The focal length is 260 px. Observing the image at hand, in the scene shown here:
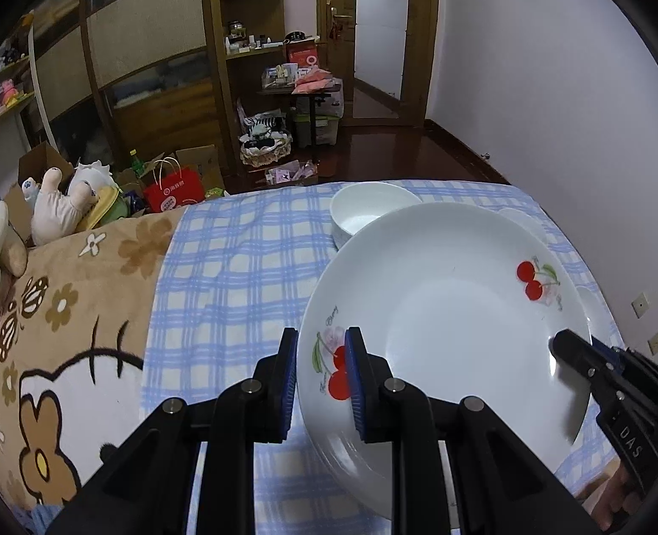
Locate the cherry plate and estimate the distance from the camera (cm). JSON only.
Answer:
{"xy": [445, 309], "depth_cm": 14.6}

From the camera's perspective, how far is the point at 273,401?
7.4 centimetres

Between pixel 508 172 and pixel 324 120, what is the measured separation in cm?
118.7

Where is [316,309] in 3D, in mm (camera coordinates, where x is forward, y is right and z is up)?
(123, -6, -20)

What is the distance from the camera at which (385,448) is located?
10.4cm

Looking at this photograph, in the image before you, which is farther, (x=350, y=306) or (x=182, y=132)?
(x=182, y=132)

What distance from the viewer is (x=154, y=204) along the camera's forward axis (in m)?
0.834

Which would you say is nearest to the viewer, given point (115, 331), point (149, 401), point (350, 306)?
point (350, 306)

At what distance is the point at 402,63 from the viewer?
1.528 metres

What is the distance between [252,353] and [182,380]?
100 mm

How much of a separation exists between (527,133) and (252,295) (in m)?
1.601

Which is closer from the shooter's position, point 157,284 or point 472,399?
point 472,399

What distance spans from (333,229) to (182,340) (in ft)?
0.866

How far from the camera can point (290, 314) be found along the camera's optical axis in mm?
335

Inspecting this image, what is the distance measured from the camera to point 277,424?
66 millimetres

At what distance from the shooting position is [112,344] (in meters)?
0.289

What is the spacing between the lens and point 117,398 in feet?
0.784

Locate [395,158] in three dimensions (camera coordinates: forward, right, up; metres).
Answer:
(1.606, 0.449, 0.731)
